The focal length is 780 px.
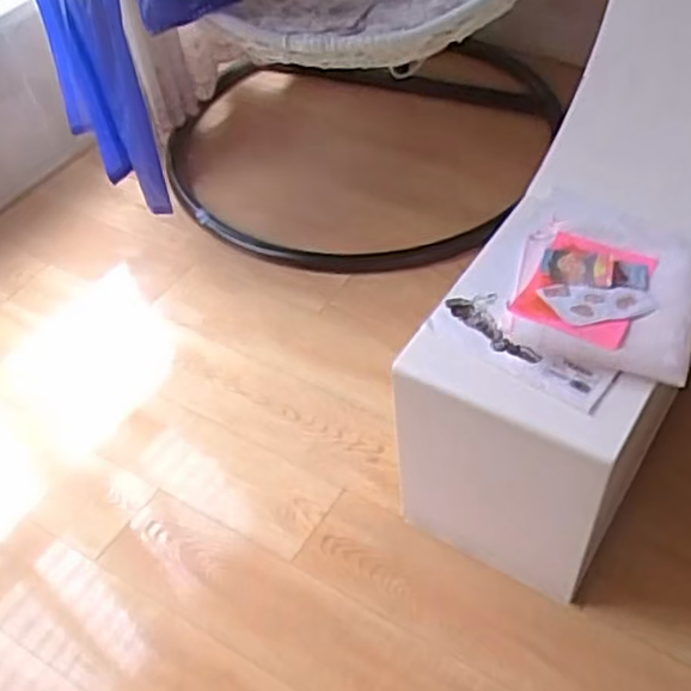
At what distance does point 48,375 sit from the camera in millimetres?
1844

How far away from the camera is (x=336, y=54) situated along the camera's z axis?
4.561 feet

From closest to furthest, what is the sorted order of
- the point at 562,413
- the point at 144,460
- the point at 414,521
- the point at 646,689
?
the point at 562,413, the point at 646,689, the point at 414,521, the point at 144,460

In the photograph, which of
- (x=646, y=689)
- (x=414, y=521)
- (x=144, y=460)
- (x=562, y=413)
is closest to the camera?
(x=562, y=413)

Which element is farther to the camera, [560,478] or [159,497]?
[159,497]

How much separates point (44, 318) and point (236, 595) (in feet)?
2.888

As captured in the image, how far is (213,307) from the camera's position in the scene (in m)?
1.712

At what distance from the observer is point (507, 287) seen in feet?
3.682

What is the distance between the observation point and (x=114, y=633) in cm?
123.3

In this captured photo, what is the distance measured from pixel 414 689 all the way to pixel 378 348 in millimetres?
692

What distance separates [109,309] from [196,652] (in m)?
0.945

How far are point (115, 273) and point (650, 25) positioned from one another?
1234 mm

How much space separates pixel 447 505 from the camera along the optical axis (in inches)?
48.95

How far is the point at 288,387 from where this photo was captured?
1.565 meters

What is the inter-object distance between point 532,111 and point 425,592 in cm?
144.4

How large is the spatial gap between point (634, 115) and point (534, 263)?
0.415m

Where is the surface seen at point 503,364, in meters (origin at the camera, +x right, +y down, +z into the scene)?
(0.210, 0.026, 1.026)

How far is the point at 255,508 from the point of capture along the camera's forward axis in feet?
4.573

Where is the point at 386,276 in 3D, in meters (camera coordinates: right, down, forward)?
(0.093, -0.148, 1.739)

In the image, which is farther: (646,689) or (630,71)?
(630,71)

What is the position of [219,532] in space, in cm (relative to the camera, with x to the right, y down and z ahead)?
(-21.9, 32.9, 136.0)

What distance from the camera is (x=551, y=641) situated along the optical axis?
117.7 cm

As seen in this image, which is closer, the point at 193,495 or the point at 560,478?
the point at 560,478
